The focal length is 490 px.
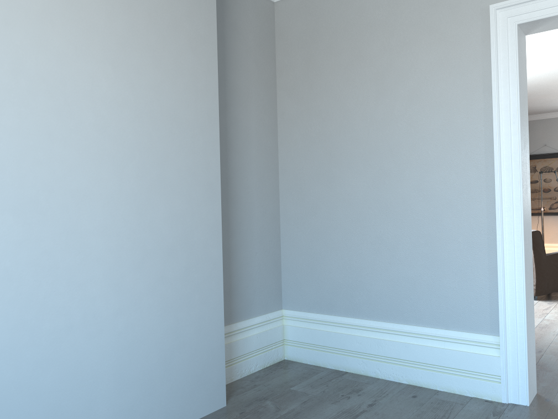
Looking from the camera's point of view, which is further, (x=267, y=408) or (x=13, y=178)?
(x=267, y=408)

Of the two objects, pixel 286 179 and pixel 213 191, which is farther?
pixel 286 179

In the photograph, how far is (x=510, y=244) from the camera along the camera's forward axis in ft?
8.82

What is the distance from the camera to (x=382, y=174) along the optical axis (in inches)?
125

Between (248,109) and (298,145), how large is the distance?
45 centimetres

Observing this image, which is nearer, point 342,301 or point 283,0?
point 342,301

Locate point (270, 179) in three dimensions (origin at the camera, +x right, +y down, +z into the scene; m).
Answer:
(-0.06, -0.22, 3.58)

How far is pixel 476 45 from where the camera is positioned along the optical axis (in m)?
2.80

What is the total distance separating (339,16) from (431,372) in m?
2.38

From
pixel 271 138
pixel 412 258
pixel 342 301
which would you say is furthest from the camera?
pixel 271 138

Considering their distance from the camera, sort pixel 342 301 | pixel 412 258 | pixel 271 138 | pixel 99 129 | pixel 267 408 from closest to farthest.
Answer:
1. pixel 99 129
2. pixel 267 408
3. pixel 412 258
4. pixel 342 301
5. pixel 271 138

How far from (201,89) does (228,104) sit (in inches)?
23.0

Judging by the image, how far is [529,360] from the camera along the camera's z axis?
2.69 metres

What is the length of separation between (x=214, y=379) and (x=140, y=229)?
962 mm

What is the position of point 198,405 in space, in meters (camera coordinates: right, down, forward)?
(-0.43, 1.04, 2.60)

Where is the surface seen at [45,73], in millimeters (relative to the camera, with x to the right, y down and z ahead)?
(-944, -547, 1977)

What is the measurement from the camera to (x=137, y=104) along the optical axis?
2334 millimetres

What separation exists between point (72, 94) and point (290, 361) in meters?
2.37

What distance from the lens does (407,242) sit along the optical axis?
307cm

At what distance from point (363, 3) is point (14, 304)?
2.69m

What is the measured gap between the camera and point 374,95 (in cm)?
319

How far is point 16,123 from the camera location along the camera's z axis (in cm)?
188

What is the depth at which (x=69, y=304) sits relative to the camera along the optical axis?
2.04 m
